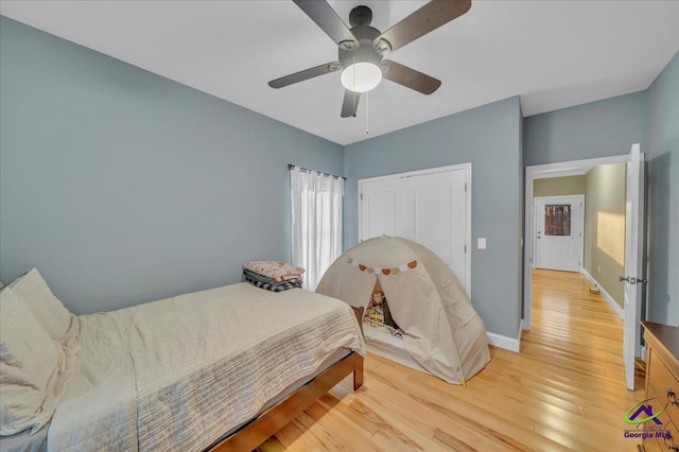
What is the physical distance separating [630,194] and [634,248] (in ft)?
1.50

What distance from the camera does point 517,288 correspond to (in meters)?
2.46

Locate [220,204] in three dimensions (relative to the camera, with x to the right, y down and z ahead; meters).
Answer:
(-1.18, -0.22, 2.45)

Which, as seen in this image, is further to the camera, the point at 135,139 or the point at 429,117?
the point at 429,117

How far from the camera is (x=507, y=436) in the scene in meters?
1.50

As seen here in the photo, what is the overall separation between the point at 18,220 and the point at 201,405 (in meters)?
1.64

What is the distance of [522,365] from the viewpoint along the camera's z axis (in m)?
2.23

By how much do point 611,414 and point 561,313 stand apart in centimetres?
213

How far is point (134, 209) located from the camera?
1932 millimetres

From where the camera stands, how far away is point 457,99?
8.11 ft

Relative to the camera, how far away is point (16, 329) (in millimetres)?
986

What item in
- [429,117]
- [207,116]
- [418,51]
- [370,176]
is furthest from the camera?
[370,176]

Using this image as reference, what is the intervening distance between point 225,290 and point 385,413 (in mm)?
1624

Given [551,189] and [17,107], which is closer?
[17,107]

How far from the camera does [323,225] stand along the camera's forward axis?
11.4 ft

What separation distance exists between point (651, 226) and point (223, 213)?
389cm

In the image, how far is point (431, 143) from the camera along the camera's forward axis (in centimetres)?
300

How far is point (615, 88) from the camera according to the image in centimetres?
224

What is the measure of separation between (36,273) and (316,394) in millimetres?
1826

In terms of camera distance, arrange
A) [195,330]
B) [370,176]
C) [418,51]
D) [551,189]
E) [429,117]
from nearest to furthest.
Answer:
[195,330], [418,51], [429,117], [370,176], [551,189]

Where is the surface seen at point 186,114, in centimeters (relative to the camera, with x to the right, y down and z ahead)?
(-138, -101, 222)

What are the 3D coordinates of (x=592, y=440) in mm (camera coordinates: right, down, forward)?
(1492, 1267, 1458)
